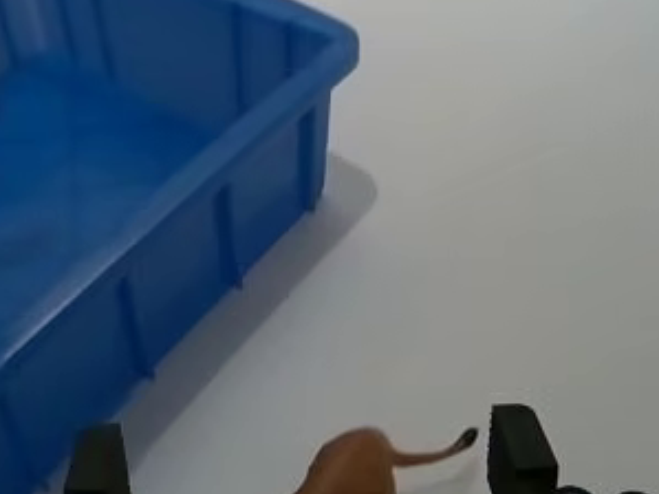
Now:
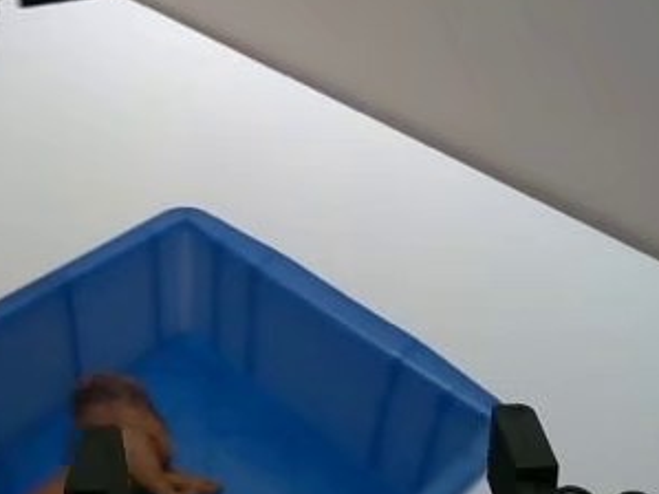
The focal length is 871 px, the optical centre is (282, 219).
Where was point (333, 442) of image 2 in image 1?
[200, 125]
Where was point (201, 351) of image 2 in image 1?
[59, 67]
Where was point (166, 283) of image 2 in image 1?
out of view
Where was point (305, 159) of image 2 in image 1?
out of view
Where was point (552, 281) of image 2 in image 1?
out of view
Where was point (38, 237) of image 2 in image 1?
out of view
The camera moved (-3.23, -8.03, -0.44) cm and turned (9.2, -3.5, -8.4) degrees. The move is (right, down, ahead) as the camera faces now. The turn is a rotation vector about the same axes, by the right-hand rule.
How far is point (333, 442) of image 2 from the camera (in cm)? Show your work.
Same point in image 1: (200, 125)
Lens distortion: small
With the camera's turn undone = (200, 125) rotated by (-9.2, 3.5, 8.4) degrees = (258, 258)
Disparity in y = 258 - 442 = -184 px
Pixels from centre = 258 - 219 = 39 px
Depth = (focal length · move down - pixels from centre · move ahead) / disparity = (871 · (-8.03) - 39 · (-0.44)) / (-184) = (-6994.13 - (-17.16)) / (-184) = -6976.97 / (-184) = 37.9 cm
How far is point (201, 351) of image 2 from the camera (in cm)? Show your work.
Same point in image 1: (59, 67)
Lens distortion: small
With the camera's turn undone = (59, 67) rotated by (-9.2, 3.5, 8.4) degrees = (132, 183)
Disparity in y = 183 - 351 = -168 px
Pixels from centre = 183 - 219 = -36 px
Depth = (focal length · move down - pixels from centre · move ahead) / disparity = (871 · (-8.03) - (-36) · (-0.44)) / (-168) = (-6994.13 - 15.84) / (-168) = -7009.97 / (-168) = 41.7 cm
